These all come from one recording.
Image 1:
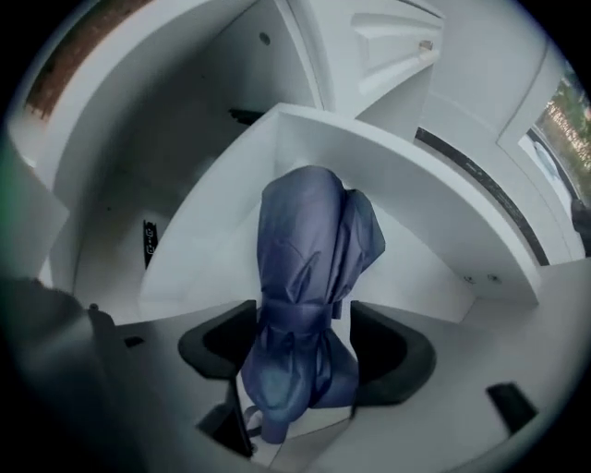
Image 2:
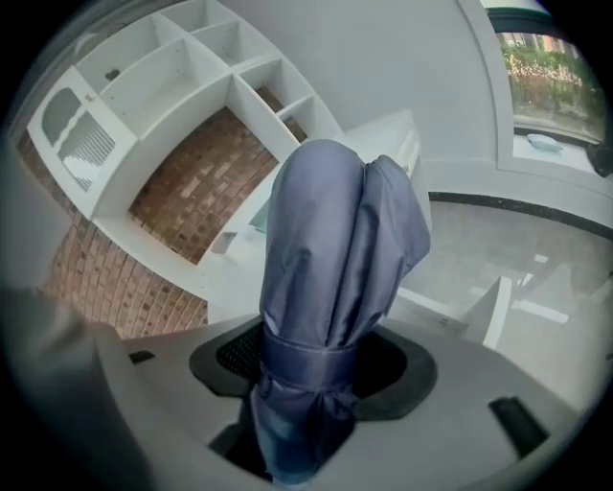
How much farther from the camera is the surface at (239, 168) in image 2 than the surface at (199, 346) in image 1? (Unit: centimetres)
64.3
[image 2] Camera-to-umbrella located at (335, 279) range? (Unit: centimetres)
6.6
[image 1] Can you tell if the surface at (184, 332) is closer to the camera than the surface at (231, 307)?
Yes.
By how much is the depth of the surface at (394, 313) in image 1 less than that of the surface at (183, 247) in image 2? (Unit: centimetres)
53.6
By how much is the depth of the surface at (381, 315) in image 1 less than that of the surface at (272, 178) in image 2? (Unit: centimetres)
61.4
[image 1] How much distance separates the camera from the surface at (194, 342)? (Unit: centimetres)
4.6
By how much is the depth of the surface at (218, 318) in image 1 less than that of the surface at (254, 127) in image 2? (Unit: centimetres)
49.1
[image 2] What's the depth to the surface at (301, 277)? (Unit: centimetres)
6.5
